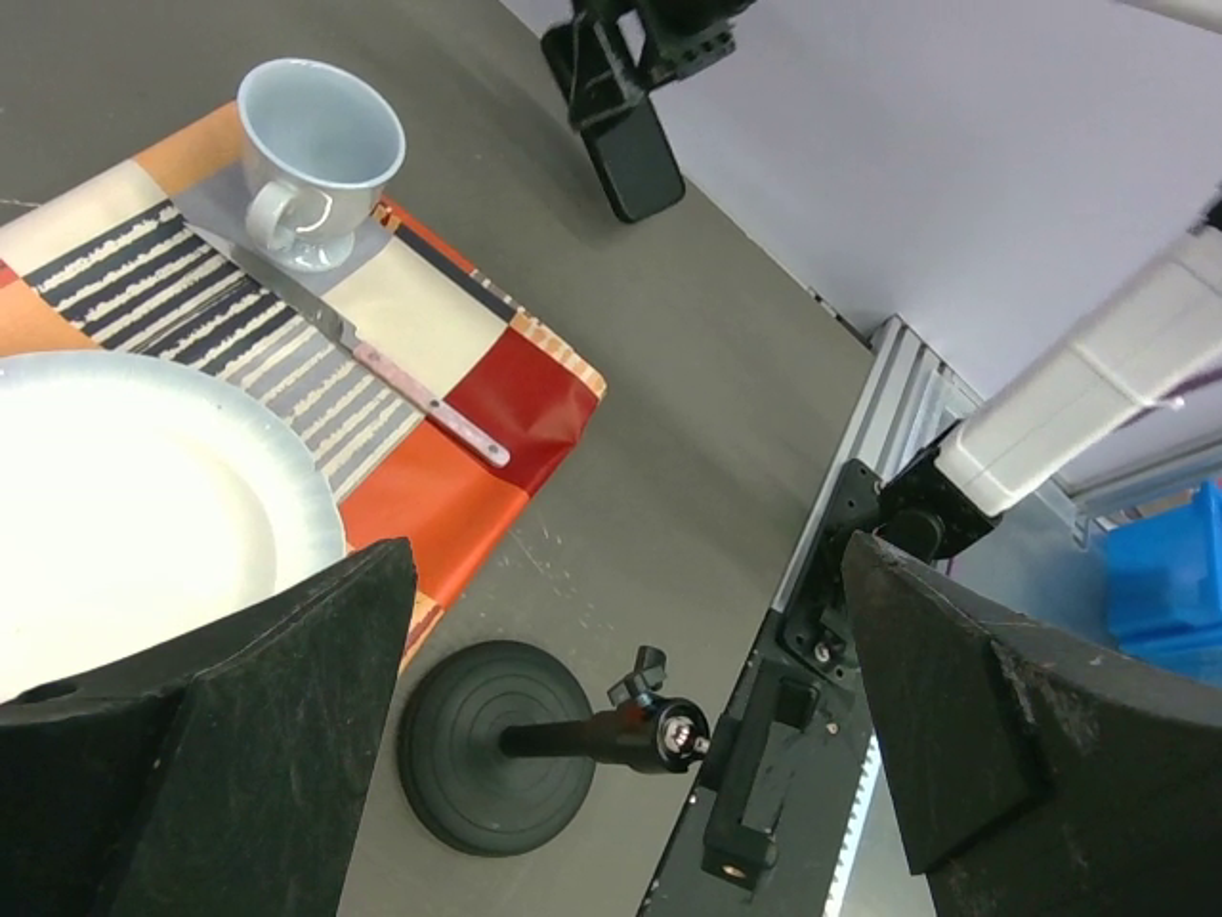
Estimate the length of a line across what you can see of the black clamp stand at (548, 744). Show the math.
Actual span ~ 10.1 cm
Endpoints: (496, 642), (580, 806)
Span in the image = sqrt((580 - 496)**2 + (806 - 642)**2) = 184 px
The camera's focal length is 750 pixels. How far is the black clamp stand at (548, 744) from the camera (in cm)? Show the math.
Distance from the camera = focal length * actual span / span in the image = 750 * 10.1 / 184 = 41.2 cm
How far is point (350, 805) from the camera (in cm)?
11.7
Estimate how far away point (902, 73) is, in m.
0.619
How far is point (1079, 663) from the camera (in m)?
0.084
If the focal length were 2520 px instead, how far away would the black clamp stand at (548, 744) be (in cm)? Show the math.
Distance from the camera = focal length * actual span / span in the image = 2520 * 10.1 / 184 = 138.3 cm
